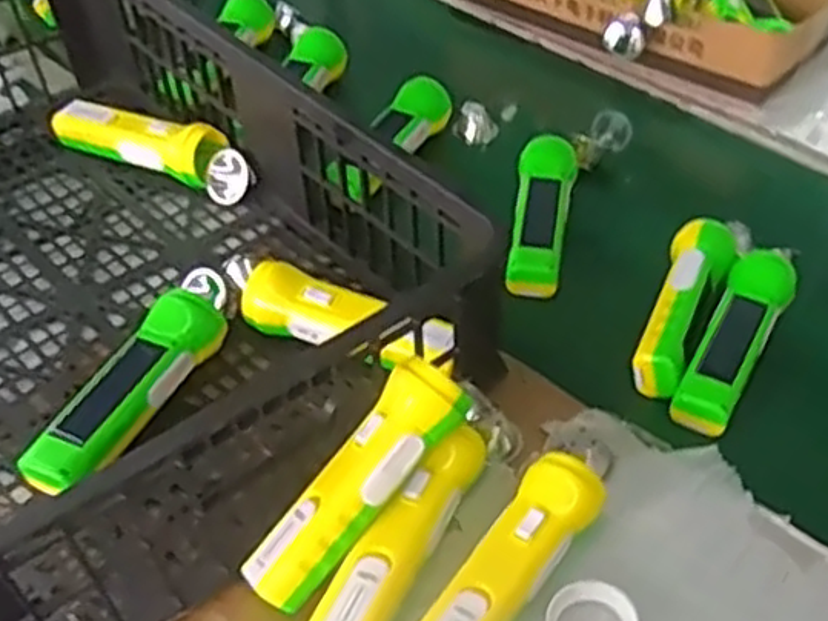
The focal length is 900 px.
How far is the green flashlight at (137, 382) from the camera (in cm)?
62.9
